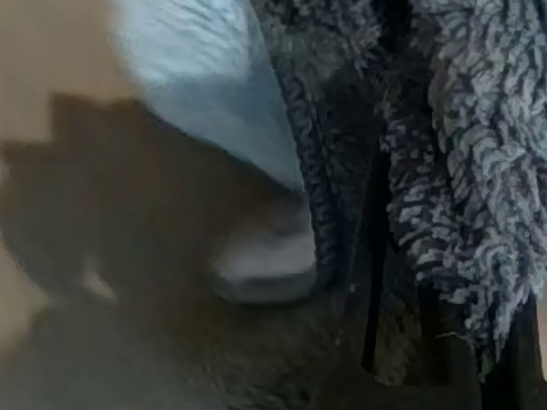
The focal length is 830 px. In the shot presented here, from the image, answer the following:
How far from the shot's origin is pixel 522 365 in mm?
83

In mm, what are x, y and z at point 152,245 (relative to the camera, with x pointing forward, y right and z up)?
(228, -31, -11)

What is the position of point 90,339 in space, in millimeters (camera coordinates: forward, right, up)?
(231, -48, -36)

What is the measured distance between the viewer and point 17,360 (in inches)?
8.91

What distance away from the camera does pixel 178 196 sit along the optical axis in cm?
22.6

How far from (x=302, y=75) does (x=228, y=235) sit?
116 millimetres

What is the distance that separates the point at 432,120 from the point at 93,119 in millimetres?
135

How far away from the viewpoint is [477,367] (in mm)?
88

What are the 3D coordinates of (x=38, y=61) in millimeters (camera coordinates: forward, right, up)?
(205, -55, 34)

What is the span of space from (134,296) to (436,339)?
0.496 ft

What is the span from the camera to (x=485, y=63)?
0.089 meters

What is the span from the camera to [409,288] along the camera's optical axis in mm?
97

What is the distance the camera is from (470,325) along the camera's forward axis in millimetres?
89

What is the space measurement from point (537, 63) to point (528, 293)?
0.026m

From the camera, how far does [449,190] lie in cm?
9.3

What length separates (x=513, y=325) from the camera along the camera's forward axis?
8.9 centimetres
